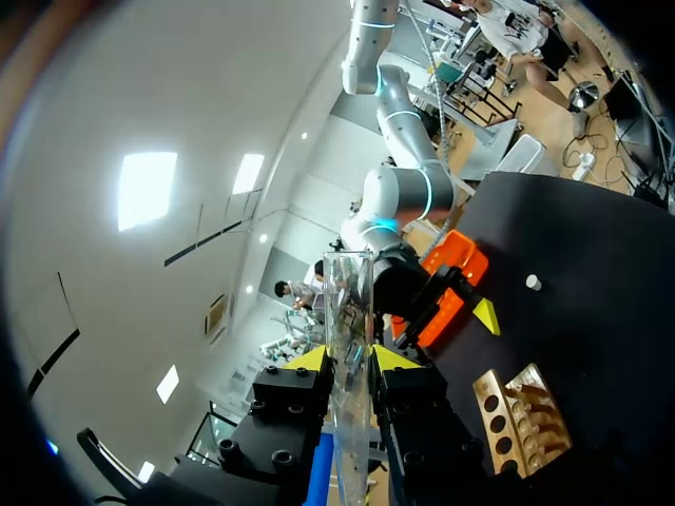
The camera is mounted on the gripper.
[request] Note to self: check how much farther the spot at x=296, y=244 is from the camera than the spot at x=172, y=157. I need it in meters. No need to be exact.
[reply] 4.4 metres
[request] Depth order question: does the spot at x=517, y=343 come after the spot at x=461, y=125 going away from the camera?
[reply] no
[request] I need the actual distance from the spot at x=315, y=100 to the spot at x=517, y=343, not the on-screen one. I need it in meters. No need to be exact.
[reply] 4.4 metres
